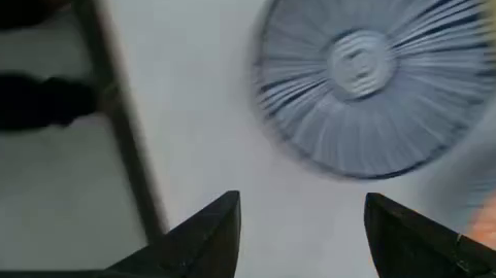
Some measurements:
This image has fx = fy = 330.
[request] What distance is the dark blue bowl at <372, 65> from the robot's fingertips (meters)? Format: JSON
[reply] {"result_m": 0.158}
